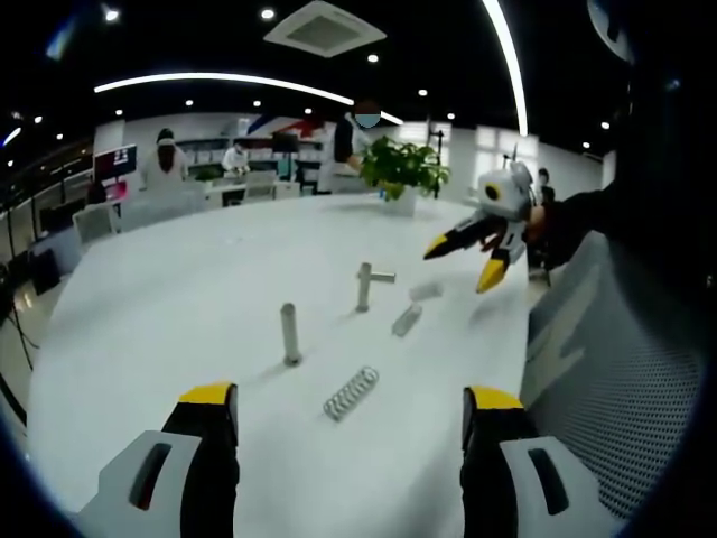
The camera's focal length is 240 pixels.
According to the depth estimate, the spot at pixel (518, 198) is 0.259 metres from the camera.
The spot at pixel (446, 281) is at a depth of 0.383 metres.
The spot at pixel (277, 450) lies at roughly 0.121 metres from the camera.
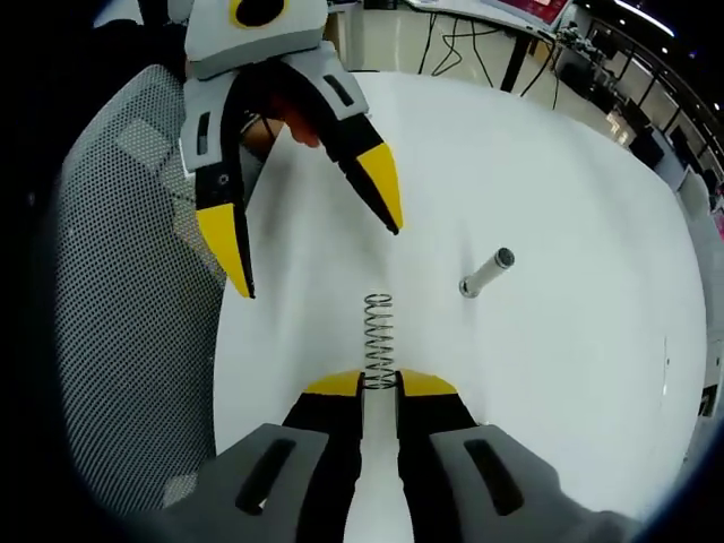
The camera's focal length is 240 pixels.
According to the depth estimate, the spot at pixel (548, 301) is 0.162 metres from the camera.
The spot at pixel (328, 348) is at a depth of 0.156 metres.
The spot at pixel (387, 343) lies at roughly 0.157 metres from the camera.
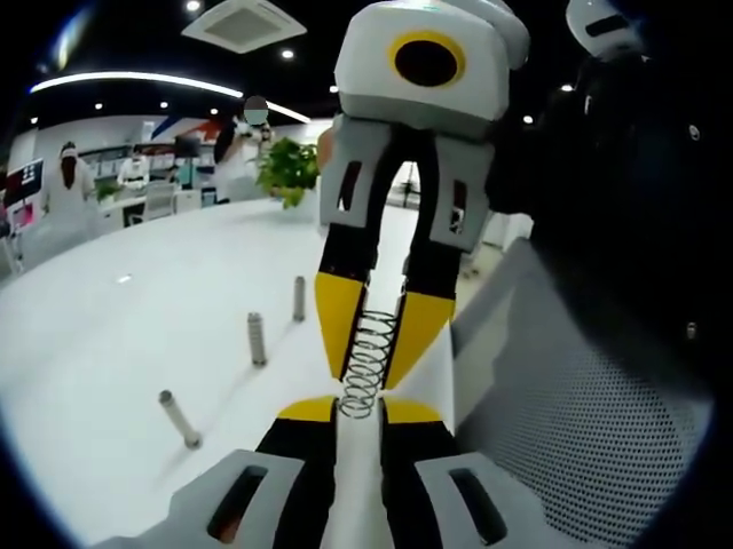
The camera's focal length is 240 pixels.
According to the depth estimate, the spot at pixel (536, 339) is 0.181 metres from the camera.
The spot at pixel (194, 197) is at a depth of 2.462 metres.
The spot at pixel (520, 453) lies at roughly 0.123 metres from the camera.
